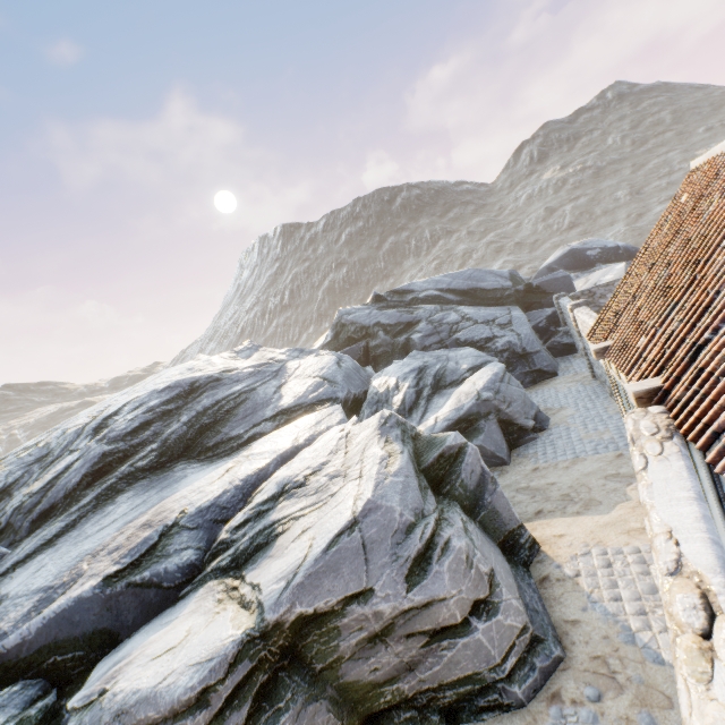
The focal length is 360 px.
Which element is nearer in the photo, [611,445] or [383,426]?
[383,426]

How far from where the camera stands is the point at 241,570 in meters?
6.39

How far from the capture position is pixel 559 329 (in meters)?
20.7

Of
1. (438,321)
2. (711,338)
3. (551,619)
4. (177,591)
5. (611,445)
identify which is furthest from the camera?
(438,321)

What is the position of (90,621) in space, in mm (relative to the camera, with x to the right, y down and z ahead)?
(-4976, 4728, 6621)

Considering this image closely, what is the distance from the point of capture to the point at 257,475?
9.05 meters

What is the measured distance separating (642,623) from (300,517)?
5227 mm

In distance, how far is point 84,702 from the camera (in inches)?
193

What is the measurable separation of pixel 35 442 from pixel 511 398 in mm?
20837

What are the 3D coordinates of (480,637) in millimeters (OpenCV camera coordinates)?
(1489, 3455, 4559)

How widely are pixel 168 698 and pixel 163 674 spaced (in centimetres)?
51

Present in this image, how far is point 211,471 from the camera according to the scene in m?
10.3

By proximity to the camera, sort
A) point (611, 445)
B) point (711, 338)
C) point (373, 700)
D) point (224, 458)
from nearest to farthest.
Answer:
point (711, 338), point (373, 700), point (611, 445), point (224, 458)

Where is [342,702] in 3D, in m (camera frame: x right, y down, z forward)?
(-0.25, 4.34, 4.62)

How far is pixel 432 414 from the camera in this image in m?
12.4

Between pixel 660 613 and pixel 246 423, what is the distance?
11.7 meters

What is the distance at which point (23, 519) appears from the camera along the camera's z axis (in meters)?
10.6

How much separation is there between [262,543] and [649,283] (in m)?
8.80

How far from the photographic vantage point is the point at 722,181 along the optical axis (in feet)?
20.2

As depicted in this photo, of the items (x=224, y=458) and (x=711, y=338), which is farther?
(x=224, y=458)

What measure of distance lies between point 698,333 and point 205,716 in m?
7.31

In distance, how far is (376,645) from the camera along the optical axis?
4590mm
